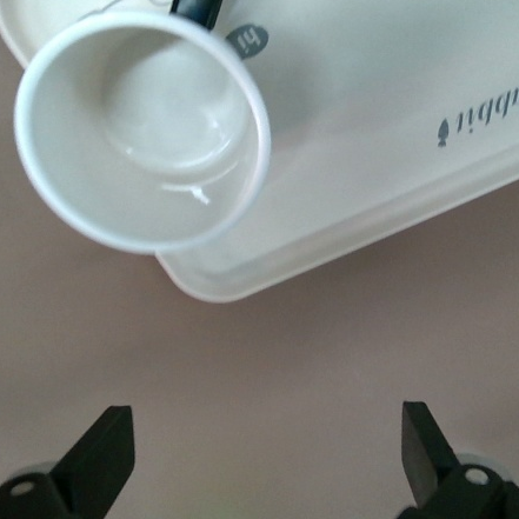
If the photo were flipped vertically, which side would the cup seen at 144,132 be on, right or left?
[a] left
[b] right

a

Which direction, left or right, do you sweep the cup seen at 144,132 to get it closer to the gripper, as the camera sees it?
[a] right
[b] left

a

